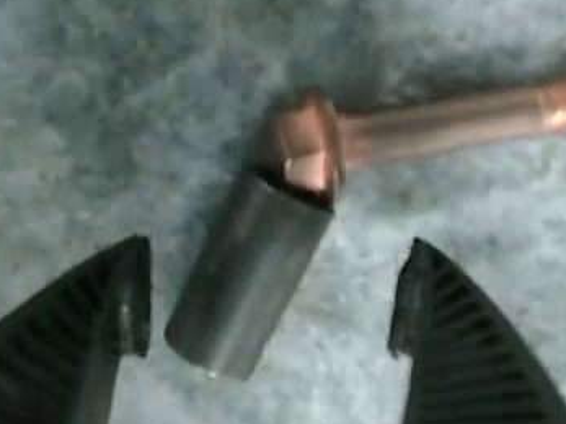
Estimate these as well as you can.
Depth of the copper bolt at (322,142) from the viewer? I need it in meters.
0.118
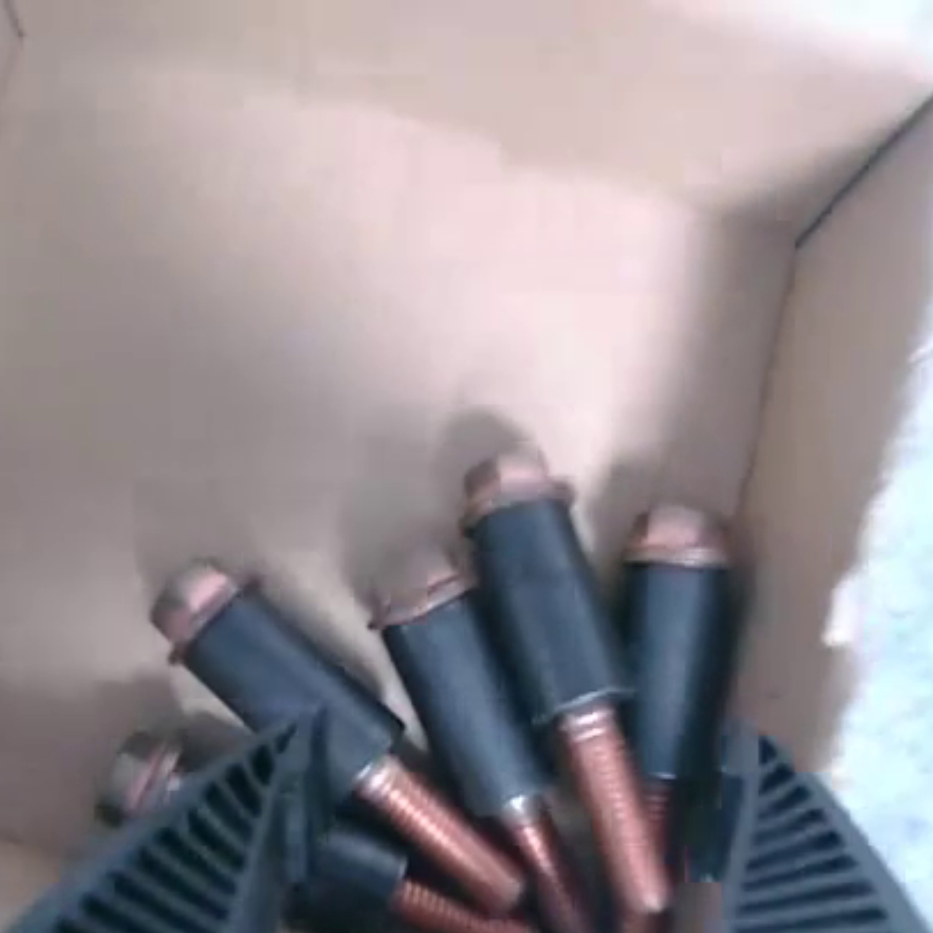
Depth of the copper-coloured bolt at (387,787) from the viewer? I need it in meters.
0.167
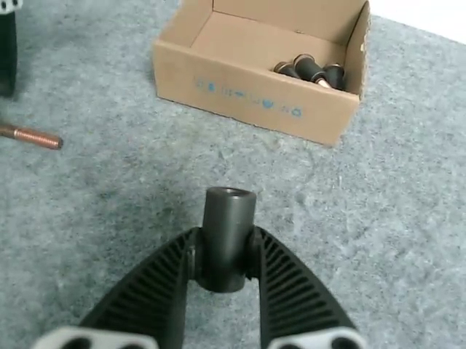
Depth of the copper bolt at (42,139) from the viewer? I need it in meters.
0.227
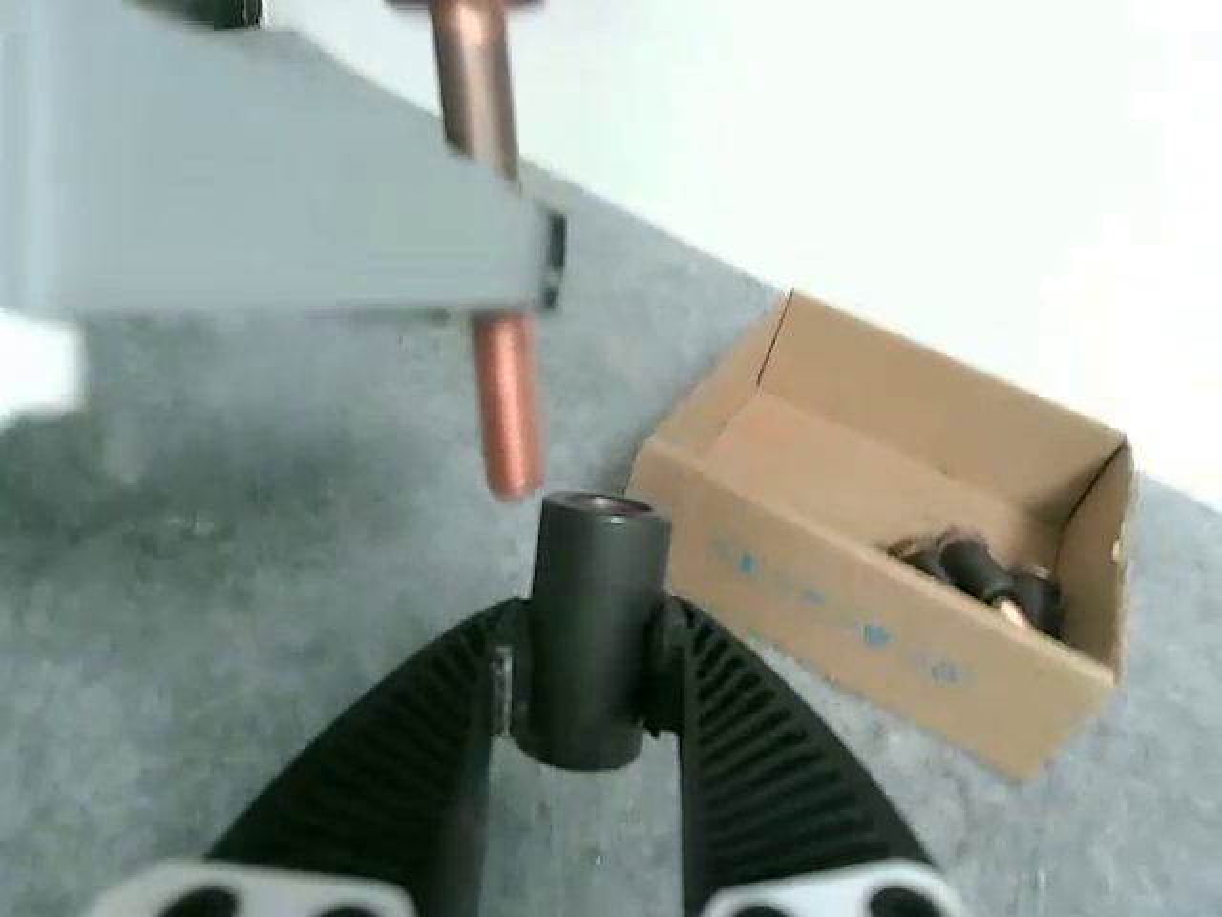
Depth of the cardboard box at (837,440) from the viewer? I need it in meters.
0.386
